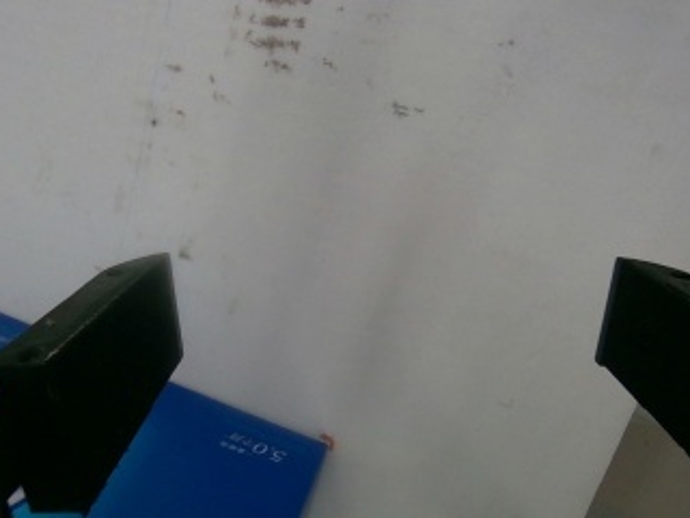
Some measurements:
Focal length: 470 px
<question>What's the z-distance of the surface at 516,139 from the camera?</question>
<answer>230 mm</answer>
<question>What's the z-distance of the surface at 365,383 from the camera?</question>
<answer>258 mm</answer>
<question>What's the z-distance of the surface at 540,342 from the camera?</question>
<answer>242 mm</answer>
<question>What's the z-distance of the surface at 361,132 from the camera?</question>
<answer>241 mm</answer>
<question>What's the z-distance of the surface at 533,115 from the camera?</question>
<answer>227 mm</answer>
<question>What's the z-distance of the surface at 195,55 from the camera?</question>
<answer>249 mm</answer>
